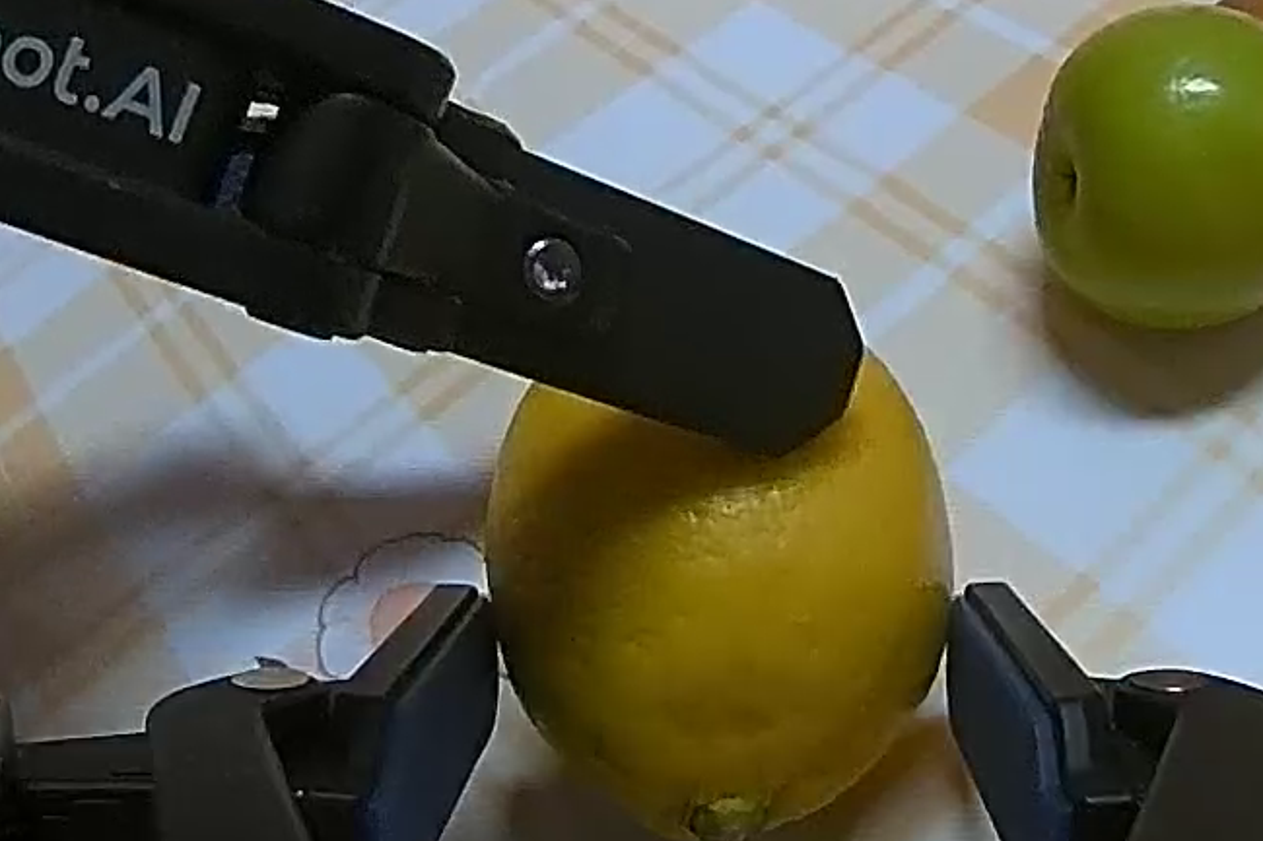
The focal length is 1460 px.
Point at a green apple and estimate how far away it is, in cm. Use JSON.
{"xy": [1194, 138], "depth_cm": 18.3}
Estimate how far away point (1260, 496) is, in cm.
19.0
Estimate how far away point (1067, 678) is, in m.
0.112
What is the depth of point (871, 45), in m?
0.270
